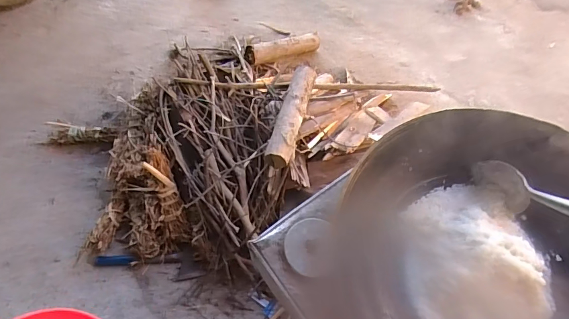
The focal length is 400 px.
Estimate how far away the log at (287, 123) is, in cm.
123.7
